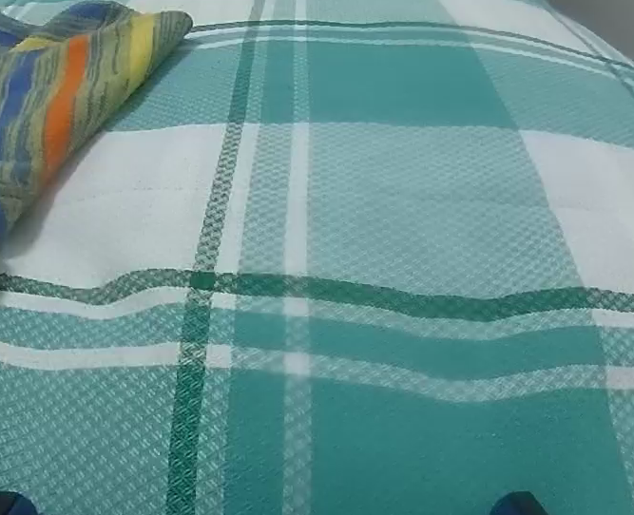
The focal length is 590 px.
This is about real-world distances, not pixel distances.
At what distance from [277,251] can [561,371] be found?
71mm

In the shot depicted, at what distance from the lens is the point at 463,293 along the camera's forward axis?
133 millimetres

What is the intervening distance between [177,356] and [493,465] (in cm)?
6.6

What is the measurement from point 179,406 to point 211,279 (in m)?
0.036

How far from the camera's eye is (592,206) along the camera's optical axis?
0.533 feet

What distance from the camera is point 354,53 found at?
0.232 metres

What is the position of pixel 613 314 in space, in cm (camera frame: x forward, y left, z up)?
(13.1, -7.3, -1.2)

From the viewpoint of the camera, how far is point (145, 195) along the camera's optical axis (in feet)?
0.518

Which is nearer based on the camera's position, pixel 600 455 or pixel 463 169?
pixel 600 455

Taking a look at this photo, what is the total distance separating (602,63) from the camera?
25.3 cm

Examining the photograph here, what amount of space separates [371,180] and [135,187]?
6.7 centimetres

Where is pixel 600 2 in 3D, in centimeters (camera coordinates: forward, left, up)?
(131.1, -75.2, 69.0)

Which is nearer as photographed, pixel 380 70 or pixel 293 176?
pixel 293 176

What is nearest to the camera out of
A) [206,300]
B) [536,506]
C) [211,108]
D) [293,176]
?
[536,506]

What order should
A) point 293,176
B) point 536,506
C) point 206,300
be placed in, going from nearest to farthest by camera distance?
point 536,506, point 206,300, point 293,176

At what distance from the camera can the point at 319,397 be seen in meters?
0.109

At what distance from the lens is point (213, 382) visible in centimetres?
11.0

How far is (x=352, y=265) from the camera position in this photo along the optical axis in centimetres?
13.8

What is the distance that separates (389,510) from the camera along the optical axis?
92 millimetres

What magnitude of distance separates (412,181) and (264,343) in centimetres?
7.2

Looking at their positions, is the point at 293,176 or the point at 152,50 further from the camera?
the point at 152,50

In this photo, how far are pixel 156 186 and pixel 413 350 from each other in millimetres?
87

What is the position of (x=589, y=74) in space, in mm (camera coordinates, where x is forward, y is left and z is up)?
(237, -124, 86)
